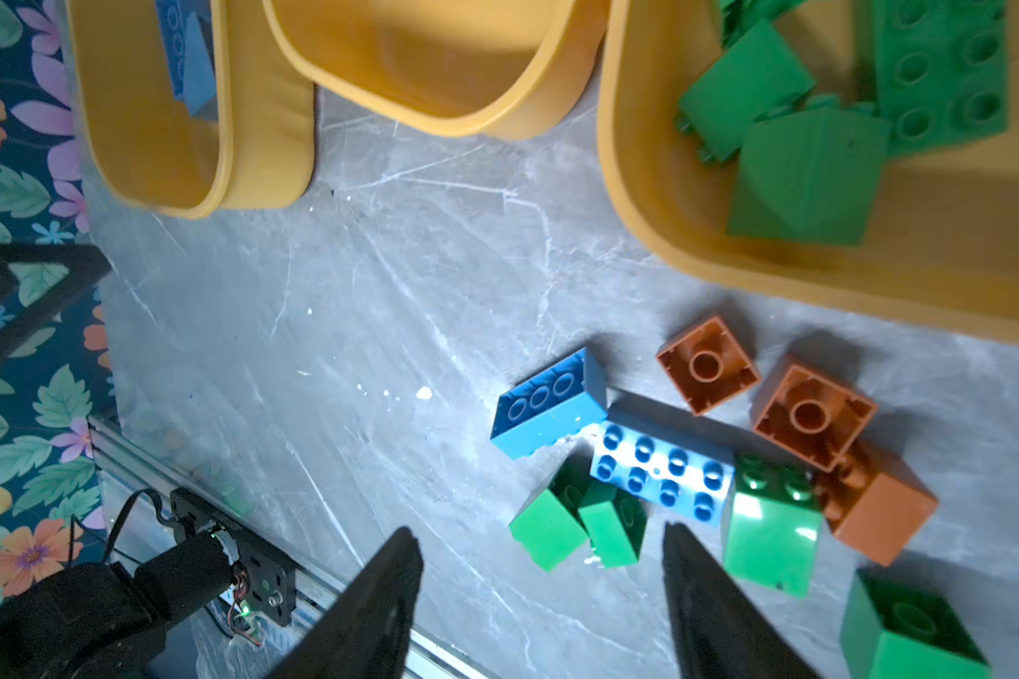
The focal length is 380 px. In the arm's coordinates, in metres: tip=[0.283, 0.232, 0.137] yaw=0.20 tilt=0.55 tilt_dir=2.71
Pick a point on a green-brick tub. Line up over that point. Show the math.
Green-brick tub: at (633, 194)
Going straight down, the gripper lands at: (631, 392)
Error right in the image ≈ 0.010 m
Error up in the image ≈ 0.086 m
Image right, in the arm's axes = (cos(yaw), sin(yaw)) = (cos(0.20), sin(0.20)) = (0.980, 0.199)
Image up, in the arm's axes = (-sin(yaw), cos(yaw)) = (-0.199, 0.980)
Move = error right × image right + error up × image up = 0.010 × (0.980, 0.199) + 0.086 × (-0.199, 0.980) = (-0.007, 0.086) m
Goal = tip + move = (0.283, 0.232) + (-0.007, 0.086) = (0.276, 0.318) m
Length of the move = √((-0.007)² + 0.086²) = 0.086 m
Lined up already (within 0.02 m)? 0.086 ≥ 0.02, so no
